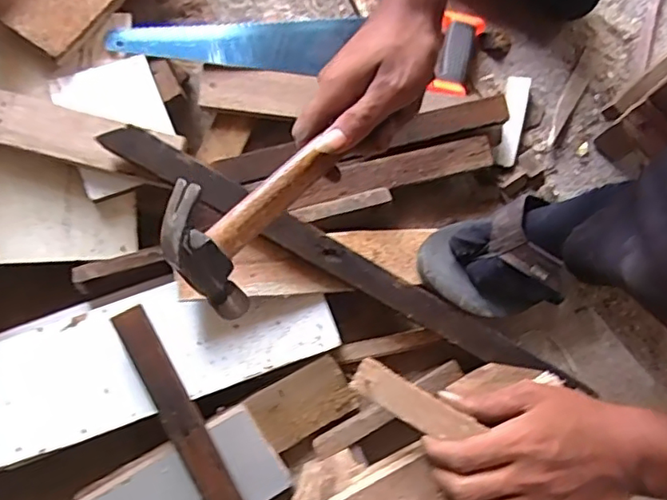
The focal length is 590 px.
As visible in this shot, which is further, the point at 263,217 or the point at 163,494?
the point at 163,494

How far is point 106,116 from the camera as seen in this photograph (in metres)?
0.593

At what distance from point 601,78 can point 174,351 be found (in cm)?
60.9

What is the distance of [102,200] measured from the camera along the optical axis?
1.962 feet

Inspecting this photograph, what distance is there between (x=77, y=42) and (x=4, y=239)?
21.6 centimetres

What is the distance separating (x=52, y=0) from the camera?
0.607m

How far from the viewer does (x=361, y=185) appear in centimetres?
62.6

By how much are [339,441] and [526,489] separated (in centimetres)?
26.0

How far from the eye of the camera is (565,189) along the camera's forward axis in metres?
0.716

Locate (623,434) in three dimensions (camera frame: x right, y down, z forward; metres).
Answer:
(0.185, 0.118, 0.378)

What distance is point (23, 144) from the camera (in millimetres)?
572

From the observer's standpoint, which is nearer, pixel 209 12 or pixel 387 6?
pixel 387 6

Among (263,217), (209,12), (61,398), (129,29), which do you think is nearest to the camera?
(263,217)

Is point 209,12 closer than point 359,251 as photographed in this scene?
No

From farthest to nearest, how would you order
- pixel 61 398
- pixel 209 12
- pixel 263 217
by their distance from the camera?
pixel 209 12 > pixel 61 398 > pixel 263 217

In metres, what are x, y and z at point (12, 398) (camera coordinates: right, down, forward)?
(-0.315, 0.145, 0.568)

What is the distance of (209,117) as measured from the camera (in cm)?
66.7

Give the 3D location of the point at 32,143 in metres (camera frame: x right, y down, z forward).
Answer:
(-0.295, -0.104, 0.569)

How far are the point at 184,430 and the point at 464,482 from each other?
0.291 metres

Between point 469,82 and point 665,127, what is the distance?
23.3cm

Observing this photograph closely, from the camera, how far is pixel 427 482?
0.417 metres

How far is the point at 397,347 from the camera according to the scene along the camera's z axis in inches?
24.57
